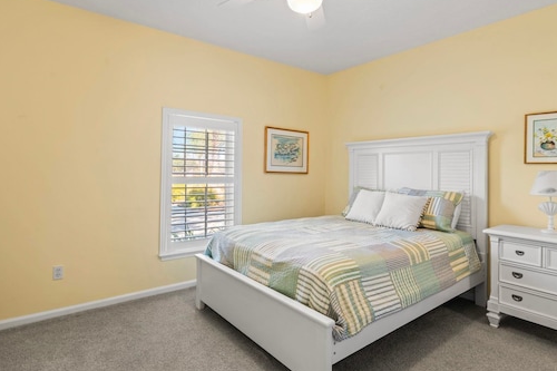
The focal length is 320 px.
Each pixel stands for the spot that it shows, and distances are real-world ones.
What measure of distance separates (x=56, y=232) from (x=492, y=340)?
11.5 feet

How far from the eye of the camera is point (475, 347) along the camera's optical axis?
2.35 meters

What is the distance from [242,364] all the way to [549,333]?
2.32m

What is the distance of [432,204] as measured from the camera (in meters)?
3.03

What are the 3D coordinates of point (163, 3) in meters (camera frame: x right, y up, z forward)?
(-0.97, 1.53, 2.62)

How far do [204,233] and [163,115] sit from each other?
4.38 feet

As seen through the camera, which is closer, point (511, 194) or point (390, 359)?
point (390, 359)

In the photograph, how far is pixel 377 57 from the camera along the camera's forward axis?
3852 mm

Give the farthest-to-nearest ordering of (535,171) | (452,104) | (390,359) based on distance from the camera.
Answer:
1. (452,104)
2. (535,171)
3. (390,359)

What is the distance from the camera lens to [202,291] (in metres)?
2.87

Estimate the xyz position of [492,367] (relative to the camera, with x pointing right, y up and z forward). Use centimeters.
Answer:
(134, -113, 211)

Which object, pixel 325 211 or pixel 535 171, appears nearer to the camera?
pixel 535 171

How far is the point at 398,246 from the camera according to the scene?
2.34m

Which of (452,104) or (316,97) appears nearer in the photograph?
(452,104)

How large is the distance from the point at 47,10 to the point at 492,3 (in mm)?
3674

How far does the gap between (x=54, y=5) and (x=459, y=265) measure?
398 centimetres

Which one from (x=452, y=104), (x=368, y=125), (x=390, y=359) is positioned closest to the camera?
(x=390, y=359)

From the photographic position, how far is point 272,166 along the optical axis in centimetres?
405

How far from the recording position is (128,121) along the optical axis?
301cm

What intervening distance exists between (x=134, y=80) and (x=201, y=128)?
800 millimetres

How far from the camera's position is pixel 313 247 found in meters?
2.21

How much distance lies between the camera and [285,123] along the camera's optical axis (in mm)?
4188

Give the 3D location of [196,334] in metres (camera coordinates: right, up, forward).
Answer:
(-0.62, -1.11, 2.48)
